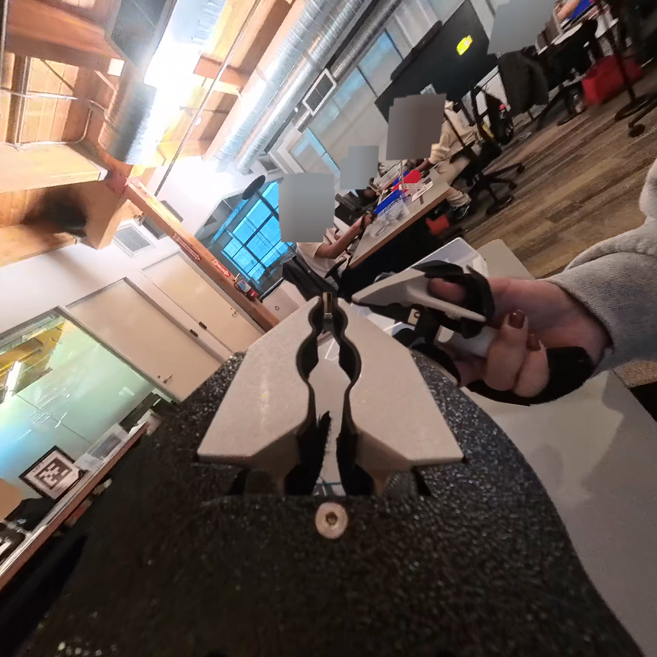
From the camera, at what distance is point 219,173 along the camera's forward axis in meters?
4.882

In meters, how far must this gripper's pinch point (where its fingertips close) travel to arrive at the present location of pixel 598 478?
0.268

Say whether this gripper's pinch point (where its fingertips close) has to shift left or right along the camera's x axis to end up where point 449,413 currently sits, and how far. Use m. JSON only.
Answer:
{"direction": "right", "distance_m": 0.033}

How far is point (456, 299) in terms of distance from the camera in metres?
0.184

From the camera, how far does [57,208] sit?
354.7cm

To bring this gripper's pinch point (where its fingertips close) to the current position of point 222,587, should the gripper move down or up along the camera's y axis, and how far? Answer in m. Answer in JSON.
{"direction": "down", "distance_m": 0.055}

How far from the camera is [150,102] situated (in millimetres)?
2245

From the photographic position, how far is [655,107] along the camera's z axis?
1879mm

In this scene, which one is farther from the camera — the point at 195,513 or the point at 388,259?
the point at 388,259

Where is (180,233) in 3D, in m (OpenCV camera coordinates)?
(-1.922, -1.235, 3.571)

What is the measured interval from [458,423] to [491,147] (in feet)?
11.441

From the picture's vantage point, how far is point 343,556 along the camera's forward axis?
0.045 metres

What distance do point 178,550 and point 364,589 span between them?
31 mm

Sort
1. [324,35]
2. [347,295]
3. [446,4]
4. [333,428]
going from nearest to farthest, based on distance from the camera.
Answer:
[333,428] → [347,295] → [324,35] → [446,4]

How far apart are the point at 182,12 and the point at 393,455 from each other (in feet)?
9.549

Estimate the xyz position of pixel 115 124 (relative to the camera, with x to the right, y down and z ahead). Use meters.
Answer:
(-1.814, -1.735, 2.343)

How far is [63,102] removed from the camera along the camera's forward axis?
264.2 centimetres

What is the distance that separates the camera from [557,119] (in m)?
3.384

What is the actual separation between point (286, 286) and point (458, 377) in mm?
4799

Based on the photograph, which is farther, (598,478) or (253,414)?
(598,478)

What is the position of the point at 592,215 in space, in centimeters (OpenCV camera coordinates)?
(154.3, -66.3, 161.1)

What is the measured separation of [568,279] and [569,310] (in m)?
0.031

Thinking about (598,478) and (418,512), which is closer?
(418,512)

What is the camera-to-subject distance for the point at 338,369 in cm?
71.4

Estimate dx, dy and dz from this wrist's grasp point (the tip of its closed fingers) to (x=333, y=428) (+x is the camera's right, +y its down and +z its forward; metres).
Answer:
(0.010, 0.210, 0.383)

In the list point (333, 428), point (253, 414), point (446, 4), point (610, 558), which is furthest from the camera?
point (446, 4)

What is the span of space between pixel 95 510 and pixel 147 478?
1.788 meters
